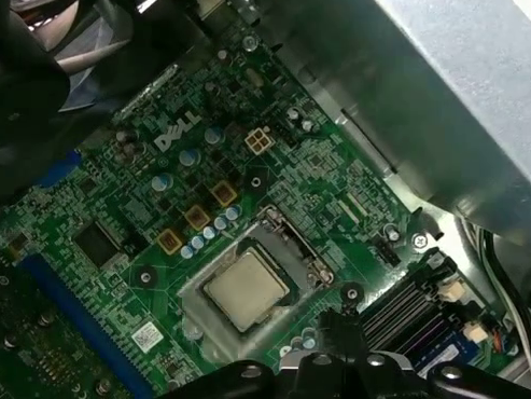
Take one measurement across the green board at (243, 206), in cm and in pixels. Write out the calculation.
Actual size ≈ 15.9 cm
Edge pixels: (101, 325), (338, 128)
Size in pixels = √((338 − 101)² + (325 − 128)²) = 308 px
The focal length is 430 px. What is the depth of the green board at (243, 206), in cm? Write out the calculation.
Depth = focal length × actual size / size in pixels = 430 × 15.9 / 308 = 22.2 cm
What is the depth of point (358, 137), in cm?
22.5
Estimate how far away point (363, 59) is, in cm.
11.6
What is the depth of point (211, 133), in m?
0.21
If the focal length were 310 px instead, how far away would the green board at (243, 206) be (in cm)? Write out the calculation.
Depth = focal length × actual size / size in pixels = 310 × 15.9 / 308 = 16.0 cm
